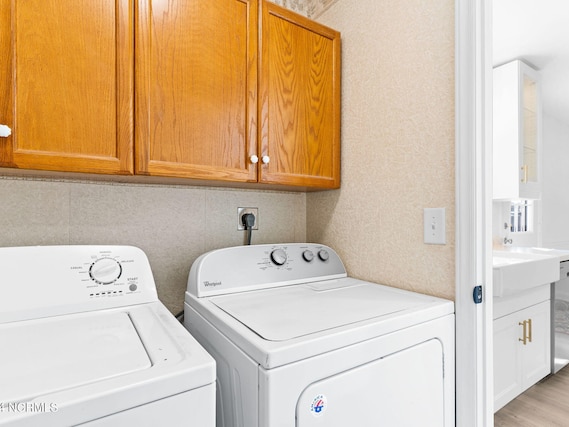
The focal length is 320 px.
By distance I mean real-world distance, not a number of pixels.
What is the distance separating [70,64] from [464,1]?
1302 mm

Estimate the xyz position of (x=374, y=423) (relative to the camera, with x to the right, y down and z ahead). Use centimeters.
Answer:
(24, 57, 86)

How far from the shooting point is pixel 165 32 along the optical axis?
3.70 feet

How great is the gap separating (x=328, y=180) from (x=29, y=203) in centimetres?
122

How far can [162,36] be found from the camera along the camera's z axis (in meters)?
1.12

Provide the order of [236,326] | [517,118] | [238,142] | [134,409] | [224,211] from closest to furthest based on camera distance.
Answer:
[134,409] → [236,326] → [238,142] → [224,211] → [517,118]

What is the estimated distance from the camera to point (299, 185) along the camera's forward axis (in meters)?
1.46

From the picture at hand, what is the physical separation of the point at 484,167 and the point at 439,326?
56 centimetres

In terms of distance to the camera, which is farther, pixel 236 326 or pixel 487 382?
pixel 487 382

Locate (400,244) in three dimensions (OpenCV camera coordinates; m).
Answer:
(0.48, 0.13, 1.32)

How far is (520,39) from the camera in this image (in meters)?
2.39

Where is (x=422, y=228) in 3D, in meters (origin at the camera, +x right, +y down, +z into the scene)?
(0.54, 0.06, 1.24)

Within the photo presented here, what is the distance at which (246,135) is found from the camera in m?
1.30

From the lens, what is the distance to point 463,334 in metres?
1.10

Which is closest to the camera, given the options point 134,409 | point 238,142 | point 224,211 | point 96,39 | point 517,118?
point 134,409

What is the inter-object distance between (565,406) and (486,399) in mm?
1668

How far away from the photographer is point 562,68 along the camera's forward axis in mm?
2826

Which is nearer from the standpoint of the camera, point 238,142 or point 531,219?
point 238,142

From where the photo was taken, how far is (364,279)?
1.49 meters

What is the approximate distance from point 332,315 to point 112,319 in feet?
2.15

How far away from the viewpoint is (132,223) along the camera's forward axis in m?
1.38

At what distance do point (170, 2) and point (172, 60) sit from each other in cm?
20

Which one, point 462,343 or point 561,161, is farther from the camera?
point 561,161
